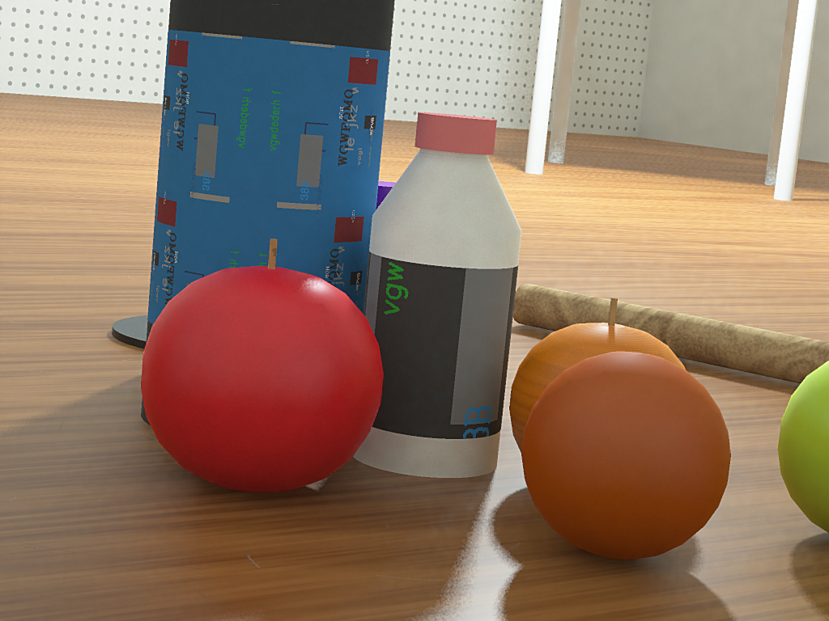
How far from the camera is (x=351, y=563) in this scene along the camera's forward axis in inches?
19.30

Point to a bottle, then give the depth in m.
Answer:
(442, 305), 0.591 m

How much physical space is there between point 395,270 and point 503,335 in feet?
0.16

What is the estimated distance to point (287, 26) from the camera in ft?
1.96

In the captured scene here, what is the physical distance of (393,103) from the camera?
4.16m

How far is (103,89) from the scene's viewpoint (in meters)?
3.69

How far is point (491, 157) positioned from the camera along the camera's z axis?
9.327ft

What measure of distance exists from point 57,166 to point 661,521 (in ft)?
4.59

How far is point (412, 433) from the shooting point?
0.60 meters

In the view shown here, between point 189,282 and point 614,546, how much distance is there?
8.14 inches

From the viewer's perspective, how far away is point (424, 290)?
0.59 meters

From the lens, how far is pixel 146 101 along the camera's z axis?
376.1 cm

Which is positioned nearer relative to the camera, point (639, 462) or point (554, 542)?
point (639, 462)

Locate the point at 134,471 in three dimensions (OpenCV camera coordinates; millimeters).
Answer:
(-99, 57, 570)

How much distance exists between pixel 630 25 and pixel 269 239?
160.96 inches

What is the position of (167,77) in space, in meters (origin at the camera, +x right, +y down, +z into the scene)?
(-0.095, -0.090, 0.625)

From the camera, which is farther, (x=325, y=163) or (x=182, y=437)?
(x=325, y=163)

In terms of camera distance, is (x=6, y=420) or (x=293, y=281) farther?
(x=6, y=420)
